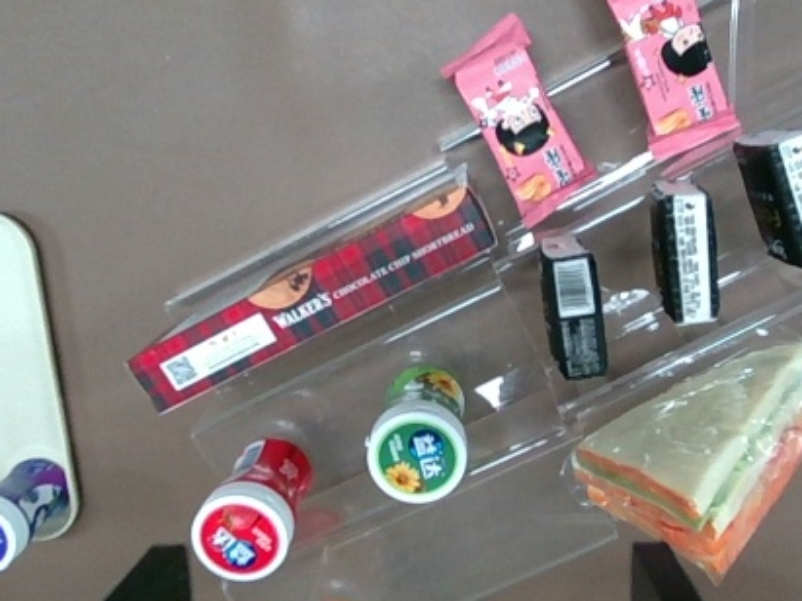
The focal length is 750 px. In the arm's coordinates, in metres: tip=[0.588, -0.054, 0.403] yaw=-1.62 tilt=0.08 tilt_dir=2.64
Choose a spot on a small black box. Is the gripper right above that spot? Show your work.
Small black box: pixel (570, 281)
Where the gripper would land: (473, 257)
Gap right in the image ≈ 0.057 m
Gap up in the image ≈ 0.004 m
Image right, in the arm's axes = (cos(yaw), sin(yaw)) = (cos(-1.62), sin(-1.62)) = (-0.049, -0.999)
Image up, in the arm's axes = (-sin(yaw), cos(yaw)) = (0.999, -0.049)
Move = gap right · image right + gap up · image up = 0.057 · (-0.049, -0.999) + 0.004 · (0.999, -0.049) = (0.001, -0.057) m
New position = tip + move = (0.588, -0.054) + (0.001, -0.057) = (0.589, -0.111) m
Distance to move = √(0.001² + (-0.057)²) = 0.057 m
Lined up (within 0.02 m)? 0.057 ≥ 0.02, so no
